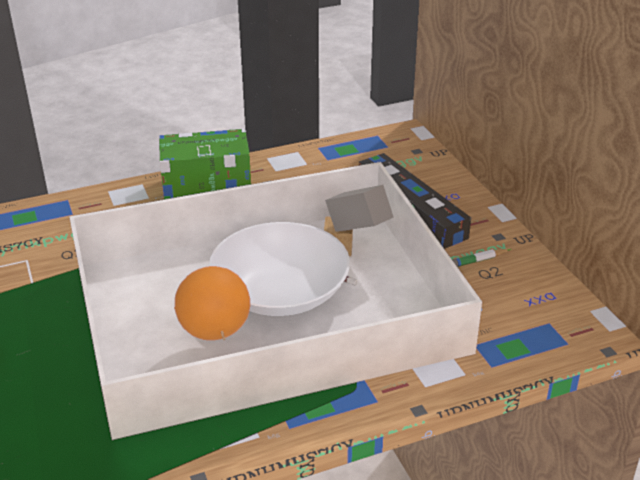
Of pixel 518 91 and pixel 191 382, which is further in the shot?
pixel 518 91

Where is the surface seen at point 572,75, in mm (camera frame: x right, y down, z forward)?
(287, -187, 1059)

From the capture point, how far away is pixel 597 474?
120.3 centimetres

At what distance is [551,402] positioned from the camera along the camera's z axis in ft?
4.17

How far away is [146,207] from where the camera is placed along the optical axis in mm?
1142

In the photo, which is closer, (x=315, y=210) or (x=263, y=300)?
(x=263, y=300)

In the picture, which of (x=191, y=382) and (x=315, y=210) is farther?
(x=315, y=210)

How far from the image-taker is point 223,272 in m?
0.98

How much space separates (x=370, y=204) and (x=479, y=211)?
9.11 inches

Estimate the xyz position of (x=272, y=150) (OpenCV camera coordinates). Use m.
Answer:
(-0.071, -0.134, 1.395)

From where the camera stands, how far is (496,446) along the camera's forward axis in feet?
4.81

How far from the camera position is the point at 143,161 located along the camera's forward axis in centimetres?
287.9

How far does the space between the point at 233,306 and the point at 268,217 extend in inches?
10.13

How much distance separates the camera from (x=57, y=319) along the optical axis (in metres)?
1.08

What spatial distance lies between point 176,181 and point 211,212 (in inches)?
4.13

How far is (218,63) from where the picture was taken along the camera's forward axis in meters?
3.44

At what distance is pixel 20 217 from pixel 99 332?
282 mm
